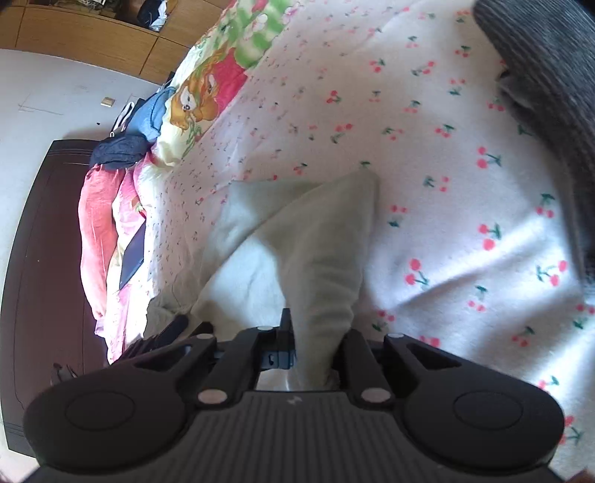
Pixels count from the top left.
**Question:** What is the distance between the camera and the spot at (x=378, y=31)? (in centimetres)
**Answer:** It's 17.1 centimetres away.

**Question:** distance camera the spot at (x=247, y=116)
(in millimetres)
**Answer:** Looks like 309 millimetres.

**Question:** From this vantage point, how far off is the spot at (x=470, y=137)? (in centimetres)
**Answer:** Around 12.2 centimetres.

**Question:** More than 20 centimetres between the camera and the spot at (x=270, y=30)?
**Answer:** yes

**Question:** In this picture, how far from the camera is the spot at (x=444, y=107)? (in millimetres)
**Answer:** Approximately 133 millimetres.

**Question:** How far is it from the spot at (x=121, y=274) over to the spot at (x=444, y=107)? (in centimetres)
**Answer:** Approximately 93.7 centimetres.

